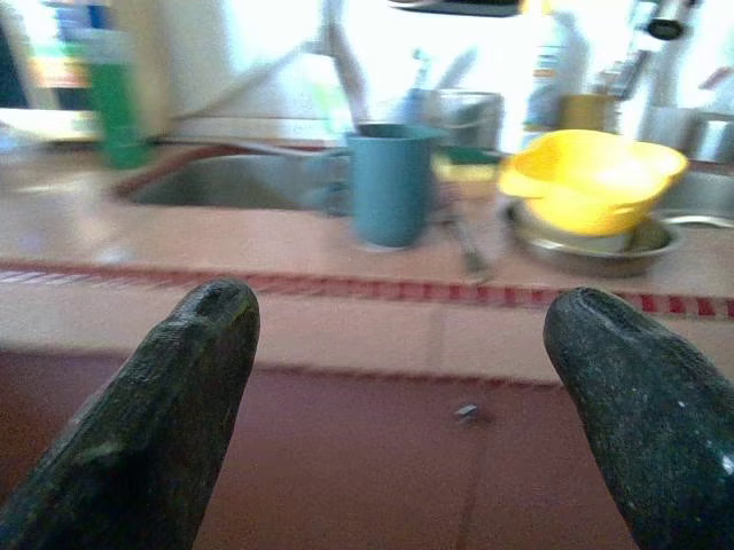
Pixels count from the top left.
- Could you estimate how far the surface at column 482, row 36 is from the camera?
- about 0.761 meters
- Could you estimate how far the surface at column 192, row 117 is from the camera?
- about 0.845 meters
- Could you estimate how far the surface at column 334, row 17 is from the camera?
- about 0.761 meters
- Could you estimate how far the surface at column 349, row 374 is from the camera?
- about 0.368 meters
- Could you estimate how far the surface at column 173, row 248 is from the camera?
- about 0.396 meters
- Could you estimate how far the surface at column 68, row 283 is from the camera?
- about 0.351 meters
